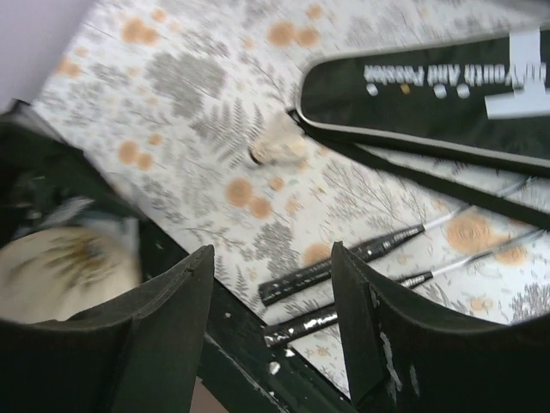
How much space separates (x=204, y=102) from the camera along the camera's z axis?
1.685 ft

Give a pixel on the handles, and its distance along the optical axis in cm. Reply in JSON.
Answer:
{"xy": [376, 248], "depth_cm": 38.2}

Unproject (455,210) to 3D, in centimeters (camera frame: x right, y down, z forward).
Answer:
(20.6, 0.0, 38.3)

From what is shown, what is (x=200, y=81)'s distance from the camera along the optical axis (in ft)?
1.711

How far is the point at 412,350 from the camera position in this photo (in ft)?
0.201

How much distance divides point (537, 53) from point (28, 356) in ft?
1.597

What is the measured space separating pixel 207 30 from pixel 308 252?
382mm

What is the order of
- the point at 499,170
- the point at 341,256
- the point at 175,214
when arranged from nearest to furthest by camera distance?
the point at 341,256, the point at 499,170, the point at 175,214

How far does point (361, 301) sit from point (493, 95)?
37.9 cm

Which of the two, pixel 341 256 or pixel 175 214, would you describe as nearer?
pixel 341 256

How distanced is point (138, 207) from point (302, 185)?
0.868ft

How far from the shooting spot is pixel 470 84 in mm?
380

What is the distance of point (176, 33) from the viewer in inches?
21.67

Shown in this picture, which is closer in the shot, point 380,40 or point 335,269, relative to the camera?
point 335,269

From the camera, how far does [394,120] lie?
15.56 inches

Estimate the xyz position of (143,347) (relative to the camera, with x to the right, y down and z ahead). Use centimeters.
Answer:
(-2.8, 2.9, 7.1)

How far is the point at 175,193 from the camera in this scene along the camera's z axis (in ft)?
1.669

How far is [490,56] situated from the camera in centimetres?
37.9
